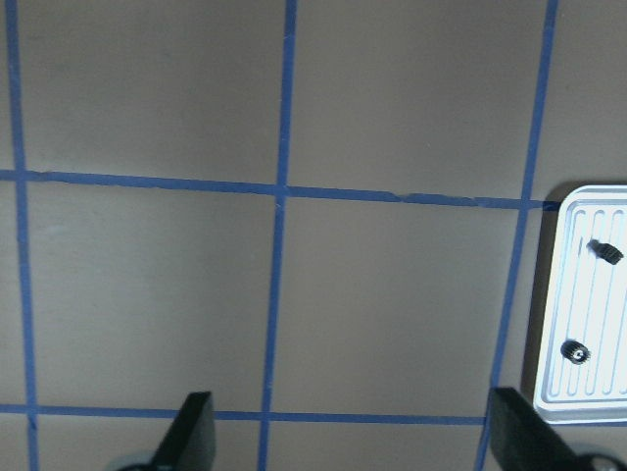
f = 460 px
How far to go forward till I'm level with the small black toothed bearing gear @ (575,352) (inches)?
~12.0 in
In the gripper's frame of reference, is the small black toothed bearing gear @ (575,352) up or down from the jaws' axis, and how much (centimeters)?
down 9.8 cm
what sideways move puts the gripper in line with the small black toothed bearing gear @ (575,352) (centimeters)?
right 25.7 cm
